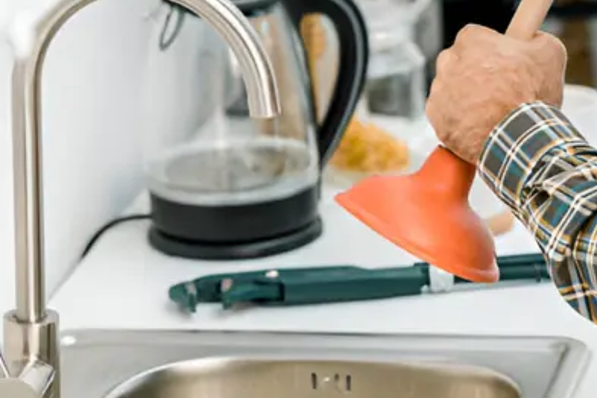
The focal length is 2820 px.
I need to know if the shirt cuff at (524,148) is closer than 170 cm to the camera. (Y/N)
N
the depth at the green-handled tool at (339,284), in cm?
263.1 cm
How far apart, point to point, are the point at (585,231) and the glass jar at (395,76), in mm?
994 mm
